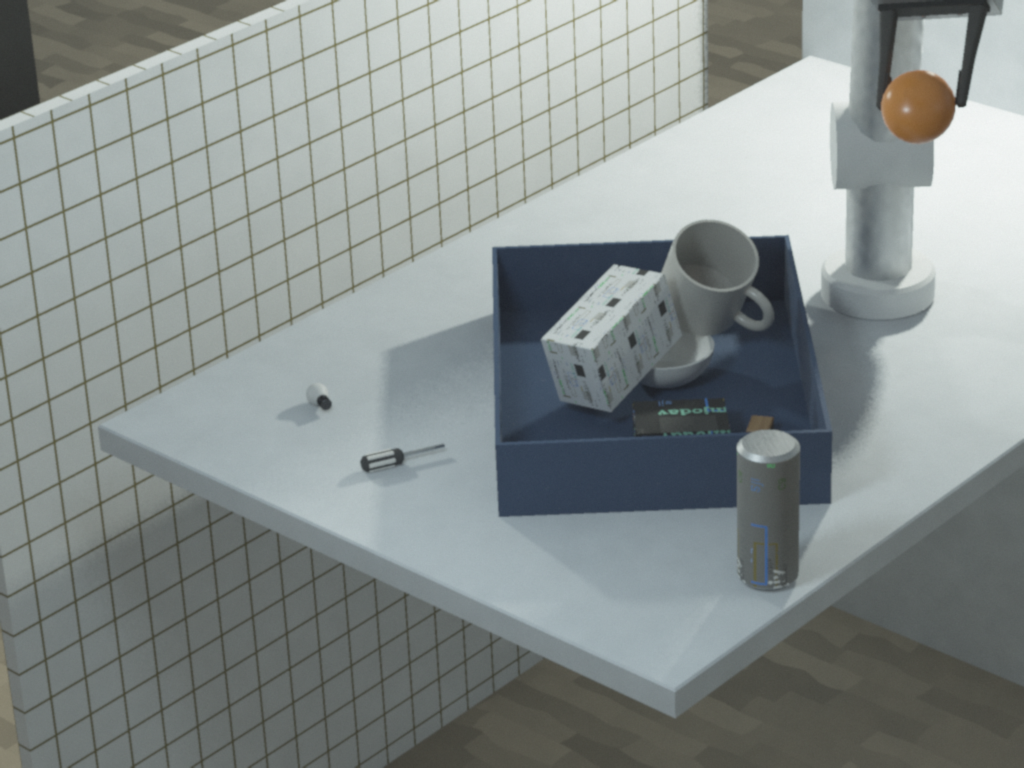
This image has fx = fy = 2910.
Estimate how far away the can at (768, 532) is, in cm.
254.6
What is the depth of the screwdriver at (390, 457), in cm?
284.2
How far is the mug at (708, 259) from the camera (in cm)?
283.2
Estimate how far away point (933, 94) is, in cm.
249.6
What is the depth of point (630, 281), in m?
2.764
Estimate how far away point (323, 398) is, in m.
2.797
